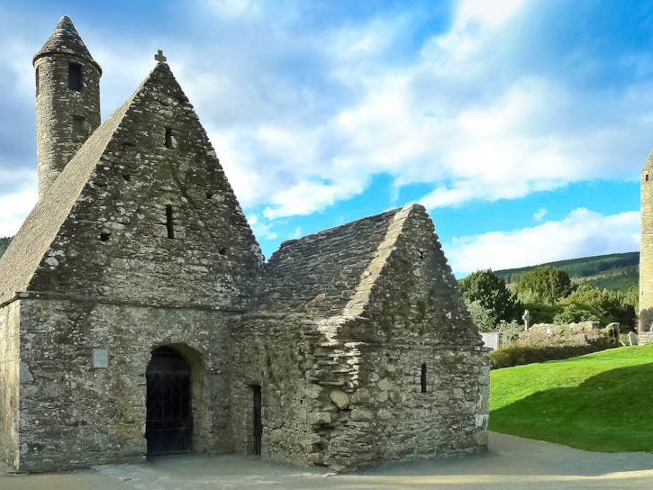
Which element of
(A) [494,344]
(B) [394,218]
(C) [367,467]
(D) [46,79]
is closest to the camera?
(C) [367,467]

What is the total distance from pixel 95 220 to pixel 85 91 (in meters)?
11.1

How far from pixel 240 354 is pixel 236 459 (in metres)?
2.41

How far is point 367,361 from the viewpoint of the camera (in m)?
12.8

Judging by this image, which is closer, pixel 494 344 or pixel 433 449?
pixel 433 449

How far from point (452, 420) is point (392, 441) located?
6.32 ft

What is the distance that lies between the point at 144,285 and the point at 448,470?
7.81 metres

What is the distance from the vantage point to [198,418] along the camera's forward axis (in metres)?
15.4

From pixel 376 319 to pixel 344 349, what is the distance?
1.02m

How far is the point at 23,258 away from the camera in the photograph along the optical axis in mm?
16624

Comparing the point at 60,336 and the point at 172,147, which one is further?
the point at 172,147

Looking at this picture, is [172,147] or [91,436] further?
[172,147]

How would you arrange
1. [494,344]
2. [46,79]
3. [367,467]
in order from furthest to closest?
1. [494,344]
2. [46,79]
3. [367,467]

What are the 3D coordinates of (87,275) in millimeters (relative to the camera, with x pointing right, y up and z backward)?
(-5247, -665, -14065)

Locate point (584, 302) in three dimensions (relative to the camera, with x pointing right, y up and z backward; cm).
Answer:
(2550, -565, -6271)

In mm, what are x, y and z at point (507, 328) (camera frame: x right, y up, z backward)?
(13680, -6299, -48081)

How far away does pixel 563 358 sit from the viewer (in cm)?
3312

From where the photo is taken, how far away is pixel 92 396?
13.6 m

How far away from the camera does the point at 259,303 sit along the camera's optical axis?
16013mm

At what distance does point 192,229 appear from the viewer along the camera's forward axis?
52.2 ft

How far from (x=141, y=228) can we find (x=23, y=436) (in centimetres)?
510

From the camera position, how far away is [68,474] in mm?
12798

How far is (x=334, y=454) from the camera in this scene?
12.4 metres
